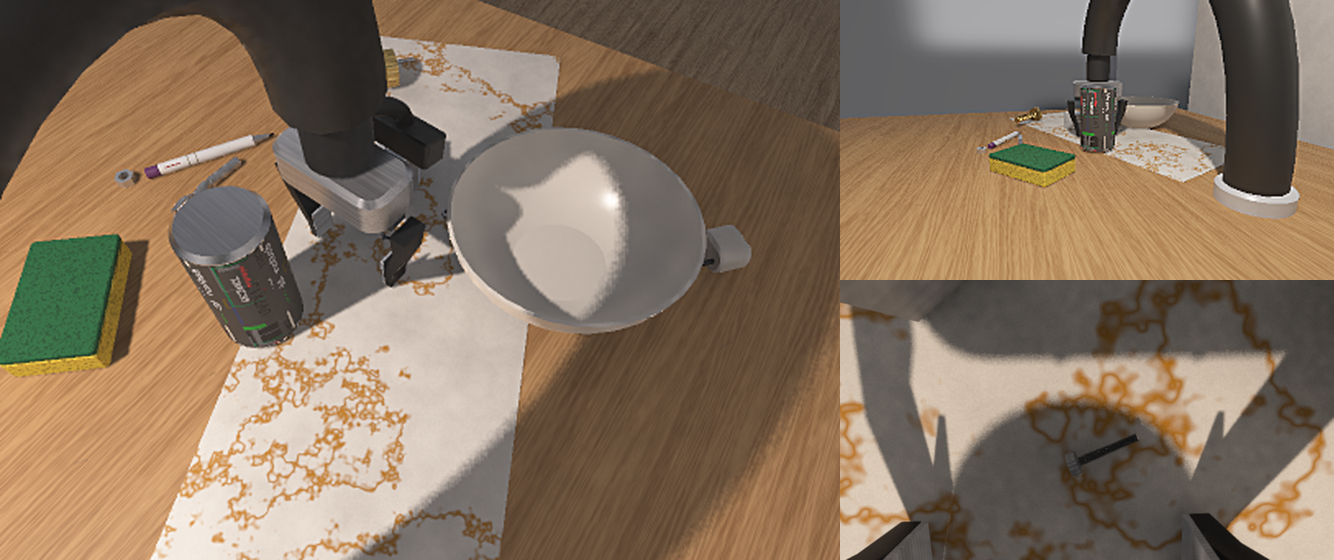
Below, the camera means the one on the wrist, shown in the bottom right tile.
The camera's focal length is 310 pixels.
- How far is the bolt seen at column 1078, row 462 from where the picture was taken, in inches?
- The camera sees the bolt seen at column 1078, row 462 at a depth of 3.5 inches.
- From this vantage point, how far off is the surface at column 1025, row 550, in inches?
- Along the camera's viewing axis, the surface at column 1025, row 550 is 3.9 inches out.
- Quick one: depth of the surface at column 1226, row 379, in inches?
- The surface at column 1226, row 379 has a depth from the camera of 3.5 inches.
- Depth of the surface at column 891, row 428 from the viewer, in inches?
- From the viewpoint of this photo, the surface at column 891, row 428 is 3.6 inches away.
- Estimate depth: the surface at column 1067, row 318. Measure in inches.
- Seen from the camera, the surface at column 1067, row 318 lies at a depth of 3.4 inches.
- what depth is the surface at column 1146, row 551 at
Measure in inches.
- The distance between the camera and the surface at column 1146, row 551 comes out to 3.9 inches.
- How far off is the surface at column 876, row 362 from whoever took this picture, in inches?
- The surface at column 876, row 362 lies at roughly 3.5 inches from the camera.
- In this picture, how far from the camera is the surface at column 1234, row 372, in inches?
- The camera is separated from the surface at column 1234, row 372 by 3.5 inches.
